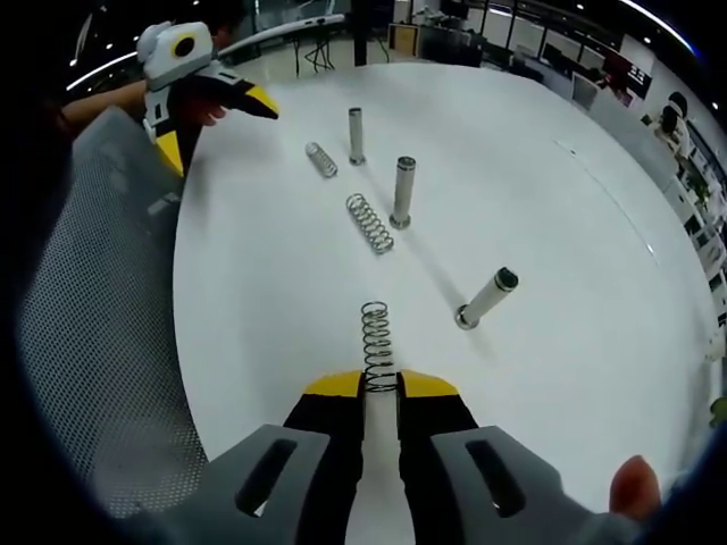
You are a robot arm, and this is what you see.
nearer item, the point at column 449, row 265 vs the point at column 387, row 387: the point at column 387, row 387
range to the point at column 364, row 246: 6.8 inches
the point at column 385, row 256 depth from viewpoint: 6.7 inches
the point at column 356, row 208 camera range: 7.5 inches
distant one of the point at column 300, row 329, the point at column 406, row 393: the point at column 300, row 329
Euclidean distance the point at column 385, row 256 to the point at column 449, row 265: 1.8 inches
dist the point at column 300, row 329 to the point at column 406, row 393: 3.2 inches
